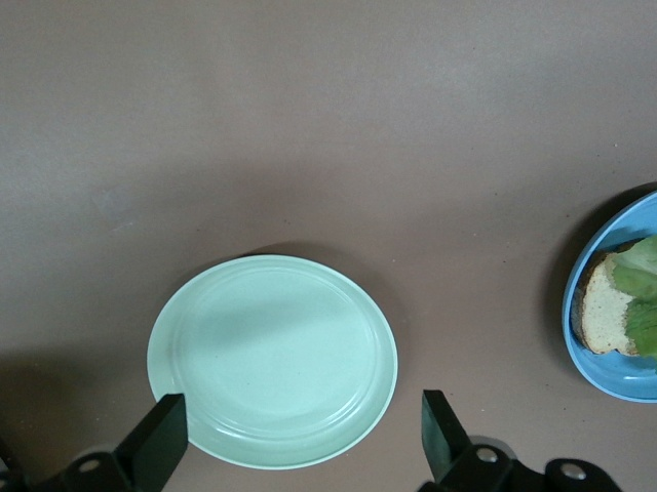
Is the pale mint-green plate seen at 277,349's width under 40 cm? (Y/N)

Y

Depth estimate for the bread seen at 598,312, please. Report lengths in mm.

326 mm

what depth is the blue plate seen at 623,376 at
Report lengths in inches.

14.0 in

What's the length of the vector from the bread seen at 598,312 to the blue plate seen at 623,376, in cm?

8.1 cm

